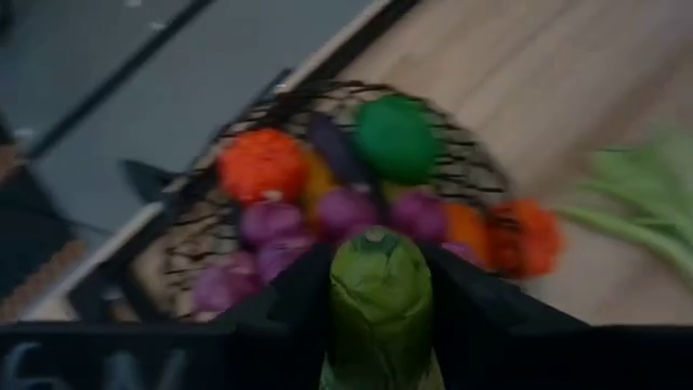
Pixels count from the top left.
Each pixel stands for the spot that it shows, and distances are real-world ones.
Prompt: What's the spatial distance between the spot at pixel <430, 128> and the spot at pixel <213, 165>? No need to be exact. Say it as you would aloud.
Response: twenty-five centimetres

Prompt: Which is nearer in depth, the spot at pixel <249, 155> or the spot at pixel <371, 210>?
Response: the spot at pixel <371, 210>

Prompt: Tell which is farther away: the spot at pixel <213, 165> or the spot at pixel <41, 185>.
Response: the spot at pixel <41, 185>

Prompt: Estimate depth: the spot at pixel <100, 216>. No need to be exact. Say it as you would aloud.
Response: one hundred thirty-two centimetres

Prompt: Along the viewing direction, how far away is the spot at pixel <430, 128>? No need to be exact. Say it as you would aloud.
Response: twenty-nine centimetres

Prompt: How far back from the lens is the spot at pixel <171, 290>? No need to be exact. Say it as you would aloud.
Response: forty-one centimetres

